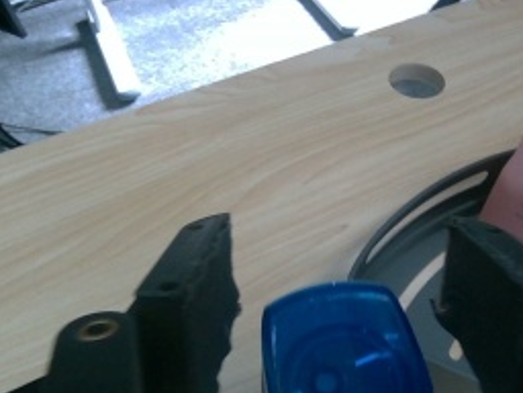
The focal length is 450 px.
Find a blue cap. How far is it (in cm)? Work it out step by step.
Position in the image: (348, 389)
Opposite edges: (265, 384), (428, 378)
Apparent size = sqrt((428 - 265)^2 + (384 - 378)^2) = 163 px
True size ≈ 3.4 cm
Depth = focal length * true size / apparent size = 450 * 3.4 / 163 = 9.4 cm
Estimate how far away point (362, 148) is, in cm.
35.2
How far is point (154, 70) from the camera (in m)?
1.380
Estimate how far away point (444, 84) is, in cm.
39.7
